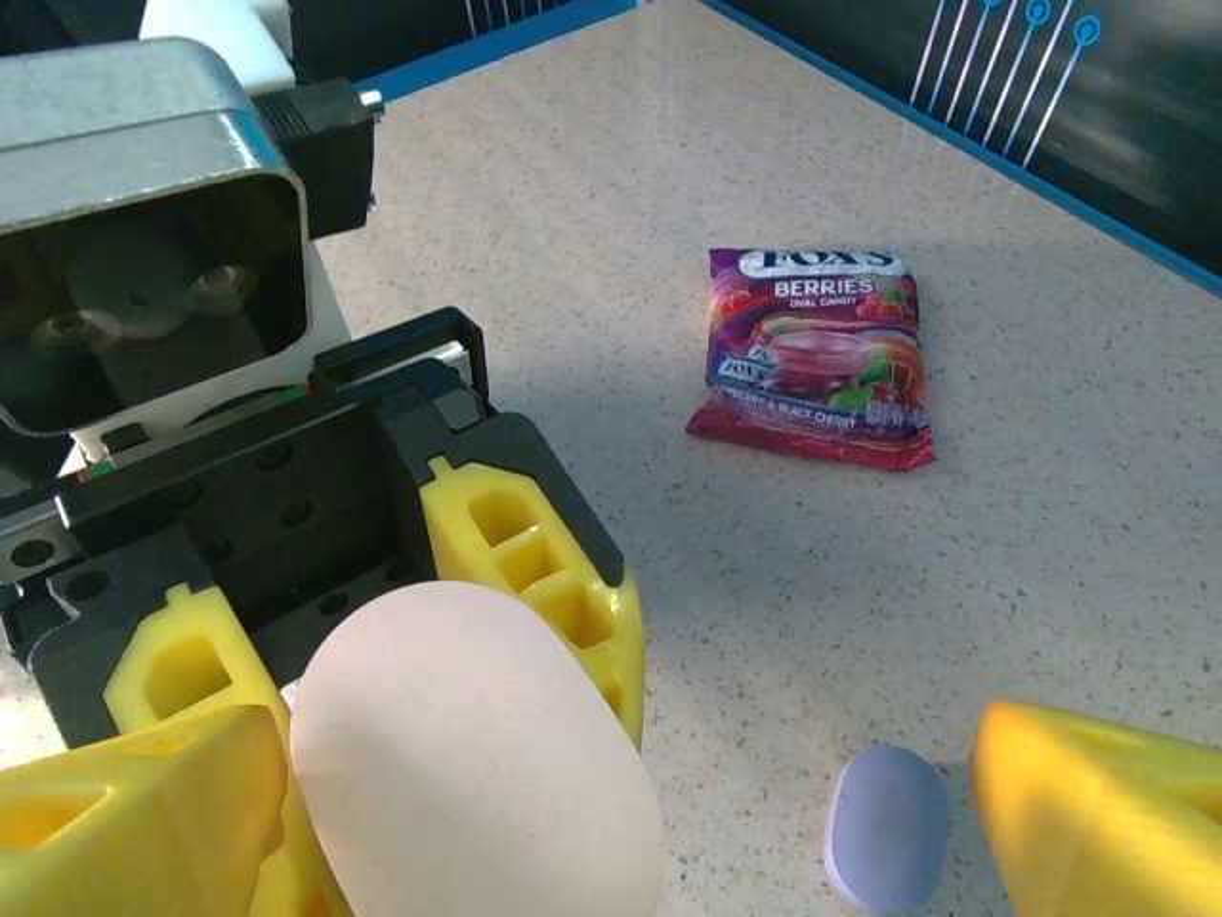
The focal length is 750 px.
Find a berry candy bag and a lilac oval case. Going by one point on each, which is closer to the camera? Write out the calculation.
Berry candy bag: pixel (812, 354), depth: about 39.4 cm
Lilac oval case: pixel (888, 826), depth: about 27.3 cm
Depths: 27.3 < 39.4
Closer to the camera: lilac oval case
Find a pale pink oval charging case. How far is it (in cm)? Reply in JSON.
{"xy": [480, 755], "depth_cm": 9.6}
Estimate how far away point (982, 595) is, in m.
0.350
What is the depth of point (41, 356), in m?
0.091
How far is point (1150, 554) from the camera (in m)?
0.357
